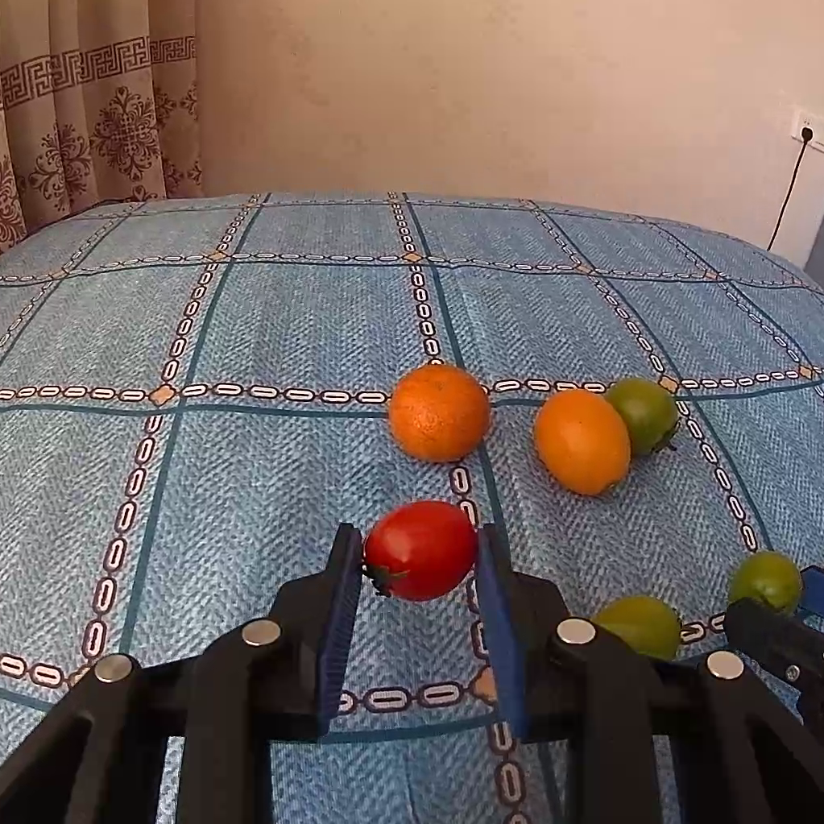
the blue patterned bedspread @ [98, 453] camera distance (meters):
0.173
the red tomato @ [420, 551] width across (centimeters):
2.7
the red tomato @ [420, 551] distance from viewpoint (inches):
4.3
